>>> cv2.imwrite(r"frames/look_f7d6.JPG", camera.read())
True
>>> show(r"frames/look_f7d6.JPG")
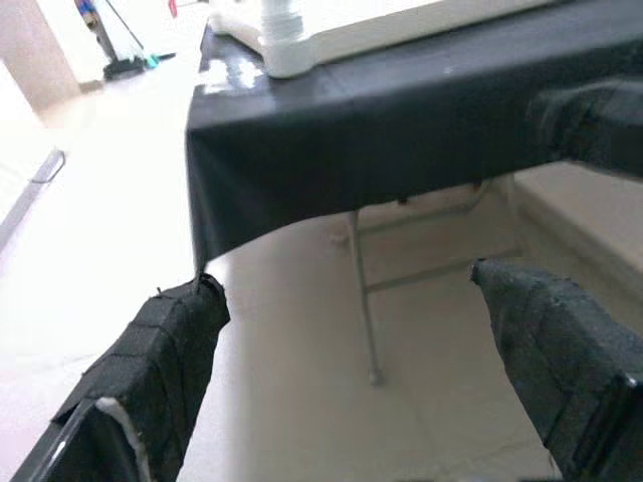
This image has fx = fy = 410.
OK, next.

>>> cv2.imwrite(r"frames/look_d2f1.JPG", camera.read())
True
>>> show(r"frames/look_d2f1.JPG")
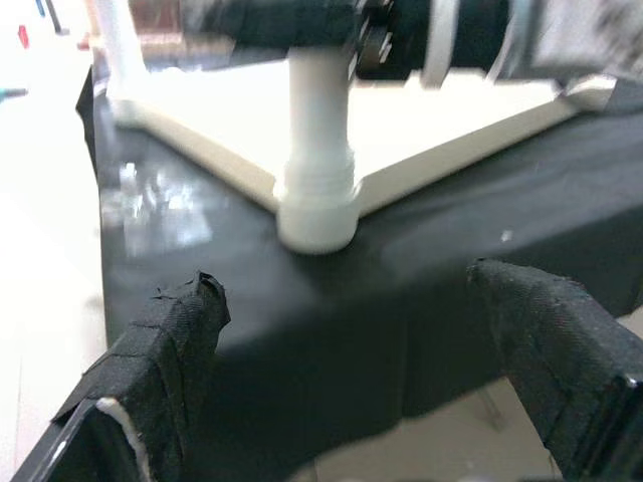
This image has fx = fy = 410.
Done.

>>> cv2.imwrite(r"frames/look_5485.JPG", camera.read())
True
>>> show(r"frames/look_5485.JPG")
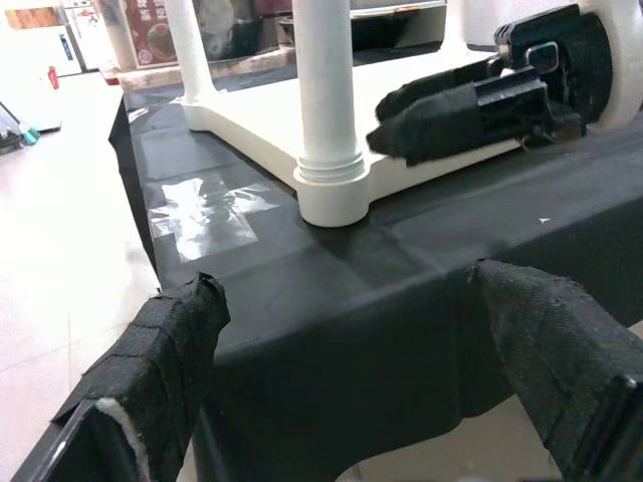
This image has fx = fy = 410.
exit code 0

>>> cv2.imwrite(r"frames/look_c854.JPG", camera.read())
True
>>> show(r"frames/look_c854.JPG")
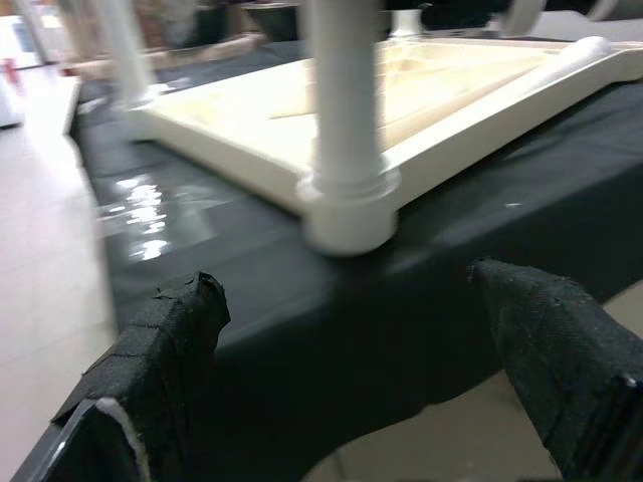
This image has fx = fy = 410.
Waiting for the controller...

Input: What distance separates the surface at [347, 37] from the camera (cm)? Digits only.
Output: 17.0
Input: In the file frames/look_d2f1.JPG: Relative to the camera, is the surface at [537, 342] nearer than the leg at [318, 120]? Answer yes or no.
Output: yes
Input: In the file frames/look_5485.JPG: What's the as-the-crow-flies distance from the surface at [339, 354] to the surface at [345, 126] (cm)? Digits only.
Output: 13.7
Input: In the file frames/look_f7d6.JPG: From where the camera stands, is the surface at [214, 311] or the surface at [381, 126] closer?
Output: surface at [214, 311]
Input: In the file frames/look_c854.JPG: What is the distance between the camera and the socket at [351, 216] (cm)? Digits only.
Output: 20.3
